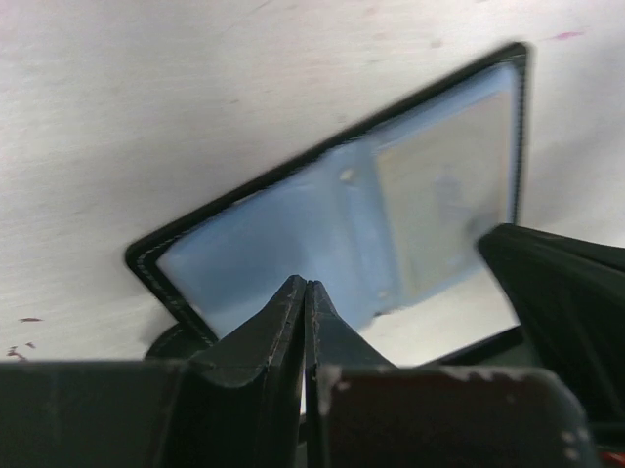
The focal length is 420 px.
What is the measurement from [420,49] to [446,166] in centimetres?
4.3

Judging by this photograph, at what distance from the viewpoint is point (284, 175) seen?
0.144 metres

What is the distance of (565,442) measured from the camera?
29mm

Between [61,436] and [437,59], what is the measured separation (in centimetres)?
14.8

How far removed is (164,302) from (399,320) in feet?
0.422

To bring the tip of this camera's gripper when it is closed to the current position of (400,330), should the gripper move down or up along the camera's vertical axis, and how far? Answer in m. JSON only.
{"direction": "down", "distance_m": 0.035}

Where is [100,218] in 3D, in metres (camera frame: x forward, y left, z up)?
(0.126, 0.063, 0.005)

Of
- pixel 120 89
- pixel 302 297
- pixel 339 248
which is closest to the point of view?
pixel 120 89

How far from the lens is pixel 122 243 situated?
0.134 metres

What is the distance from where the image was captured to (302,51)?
0.404ft

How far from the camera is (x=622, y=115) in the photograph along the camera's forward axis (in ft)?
0.675

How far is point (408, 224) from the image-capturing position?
173 millimetres

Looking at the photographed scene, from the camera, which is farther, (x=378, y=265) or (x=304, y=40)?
(x=378, y=265)

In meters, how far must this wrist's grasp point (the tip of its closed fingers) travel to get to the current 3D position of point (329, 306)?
0.037

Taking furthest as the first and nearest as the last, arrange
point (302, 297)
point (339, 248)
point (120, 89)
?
point (339, 248)
point (302, 297)
point (120, 89)

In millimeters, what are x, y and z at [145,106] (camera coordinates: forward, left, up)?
(114, 45, 34)

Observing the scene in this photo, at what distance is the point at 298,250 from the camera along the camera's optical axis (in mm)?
160

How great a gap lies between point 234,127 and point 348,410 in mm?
110

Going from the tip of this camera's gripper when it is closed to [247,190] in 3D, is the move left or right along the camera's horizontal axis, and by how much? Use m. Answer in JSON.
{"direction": "left", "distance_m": 0.019}

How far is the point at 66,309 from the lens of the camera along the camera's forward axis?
13.9cm

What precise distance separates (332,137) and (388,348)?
14.2cm

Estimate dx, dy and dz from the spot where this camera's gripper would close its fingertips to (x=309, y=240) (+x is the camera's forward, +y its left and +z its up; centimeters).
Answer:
(1.0, -0.1, 1.6)

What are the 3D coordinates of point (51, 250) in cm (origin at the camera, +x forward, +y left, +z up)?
(12.6, 7.7, -0.5)

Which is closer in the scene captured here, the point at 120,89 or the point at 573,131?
the point at 120,89

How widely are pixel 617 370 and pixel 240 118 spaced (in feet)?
0.498

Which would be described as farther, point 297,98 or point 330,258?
point 330,258

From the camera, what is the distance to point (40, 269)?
5.03 inches
